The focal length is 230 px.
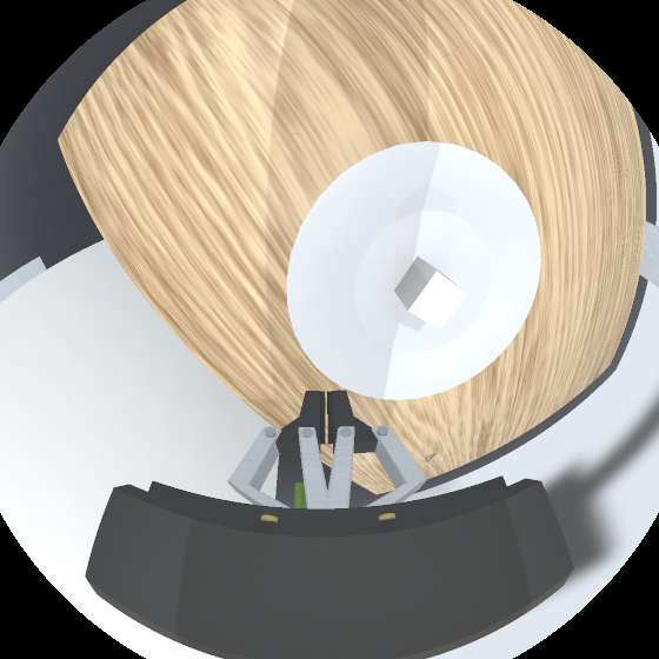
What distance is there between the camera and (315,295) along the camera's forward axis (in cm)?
14.9

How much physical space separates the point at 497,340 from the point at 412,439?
187 mm

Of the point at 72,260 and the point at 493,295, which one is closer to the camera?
the point at 493,295

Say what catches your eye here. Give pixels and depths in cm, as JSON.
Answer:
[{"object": "plate", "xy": [379, 247], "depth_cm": 14.3}, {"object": "block", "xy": [428, 293], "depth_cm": 12.9}]

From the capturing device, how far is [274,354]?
0.19m

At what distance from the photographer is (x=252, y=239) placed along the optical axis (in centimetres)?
13.9

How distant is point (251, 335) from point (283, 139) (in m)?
0.14

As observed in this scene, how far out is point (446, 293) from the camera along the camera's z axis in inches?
5.10

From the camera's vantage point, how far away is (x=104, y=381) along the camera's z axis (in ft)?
0.92

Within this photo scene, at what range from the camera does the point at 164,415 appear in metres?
0.38

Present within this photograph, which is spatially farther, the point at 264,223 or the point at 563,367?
the point at 563,367

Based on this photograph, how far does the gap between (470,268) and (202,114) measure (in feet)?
0.71

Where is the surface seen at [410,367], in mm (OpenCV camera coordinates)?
(71, 34, 196)

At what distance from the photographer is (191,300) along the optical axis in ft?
0.53

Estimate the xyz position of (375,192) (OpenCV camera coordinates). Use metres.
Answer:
(0.026, -0.077, 0.115)

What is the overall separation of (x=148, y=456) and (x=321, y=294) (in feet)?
1.49

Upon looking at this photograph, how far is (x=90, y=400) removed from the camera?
0.24 meters
